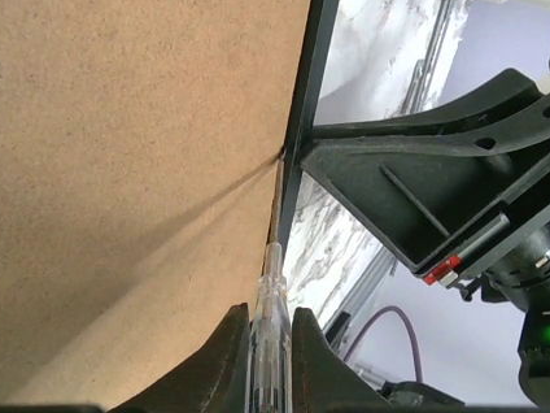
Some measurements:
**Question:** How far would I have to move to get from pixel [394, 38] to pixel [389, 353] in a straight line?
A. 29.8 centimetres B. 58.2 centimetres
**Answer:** B

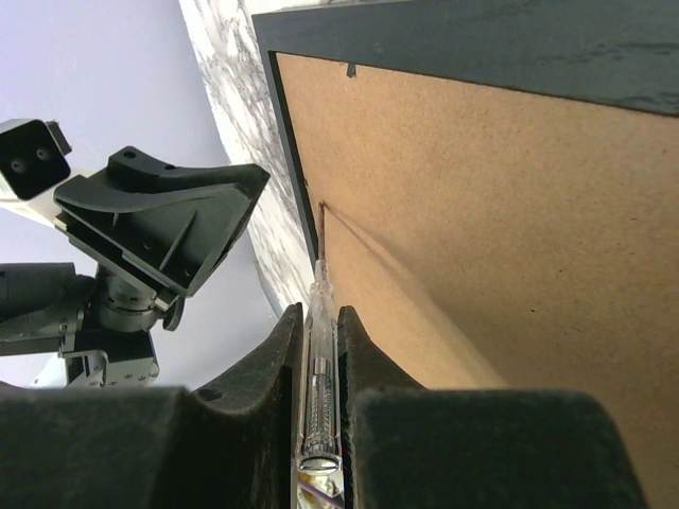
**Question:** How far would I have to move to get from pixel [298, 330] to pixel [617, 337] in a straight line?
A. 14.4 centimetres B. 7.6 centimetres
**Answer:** B

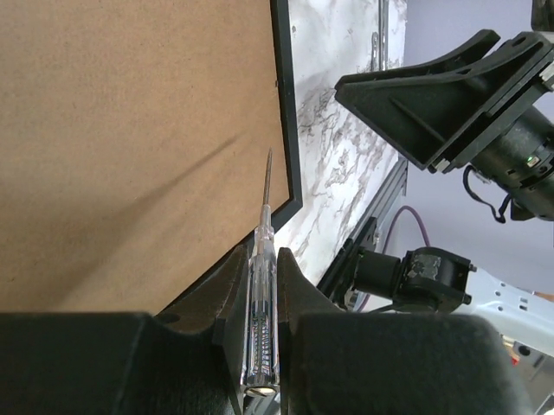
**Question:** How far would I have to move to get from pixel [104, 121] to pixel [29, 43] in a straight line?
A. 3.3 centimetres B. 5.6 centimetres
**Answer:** A

